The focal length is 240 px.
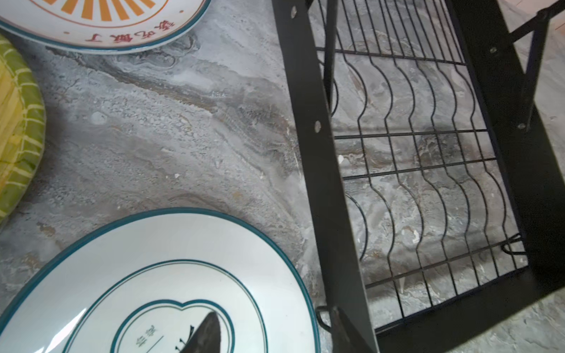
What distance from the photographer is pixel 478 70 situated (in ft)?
1.07

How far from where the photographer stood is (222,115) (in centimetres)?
21.9

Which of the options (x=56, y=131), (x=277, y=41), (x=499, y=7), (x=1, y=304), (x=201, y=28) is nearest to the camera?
(x=1, y=304)

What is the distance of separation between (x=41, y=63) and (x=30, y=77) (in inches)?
1.44

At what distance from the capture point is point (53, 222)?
6.18 inches

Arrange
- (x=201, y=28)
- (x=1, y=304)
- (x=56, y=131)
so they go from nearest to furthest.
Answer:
(x=1, y=304) → (x=56, y=131) → (x=201, y=28)

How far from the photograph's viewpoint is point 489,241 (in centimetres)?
30.1

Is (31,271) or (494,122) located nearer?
(31,271)

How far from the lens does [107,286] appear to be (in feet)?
0.50

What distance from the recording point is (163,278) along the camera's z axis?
0.17m

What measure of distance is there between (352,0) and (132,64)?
0.27 meters

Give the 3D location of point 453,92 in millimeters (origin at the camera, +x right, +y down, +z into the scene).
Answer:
(239, -110, 347)

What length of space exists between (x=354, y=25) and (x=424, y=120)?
0.14 m

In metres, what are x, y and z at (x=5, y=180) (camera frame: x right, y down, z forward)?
(-0.168, 0.002, 0.139)

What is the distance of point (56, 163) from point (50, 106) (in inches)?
1.61

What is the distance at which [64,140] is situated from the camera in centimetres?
17.1

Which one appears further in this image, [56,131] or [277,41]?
[277,41]

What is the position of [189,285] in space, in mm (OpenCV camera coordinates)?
(-69, 76, 172)

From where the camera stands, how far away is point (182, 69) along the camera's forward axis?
0.22 metres

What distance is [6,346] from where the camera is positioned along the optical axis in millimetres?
119

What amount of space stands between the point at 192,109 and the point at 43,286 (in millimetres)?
151

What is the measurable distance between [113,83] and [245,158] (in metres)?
0.12

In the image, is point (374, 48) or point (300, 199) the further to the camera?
point (374, 48)
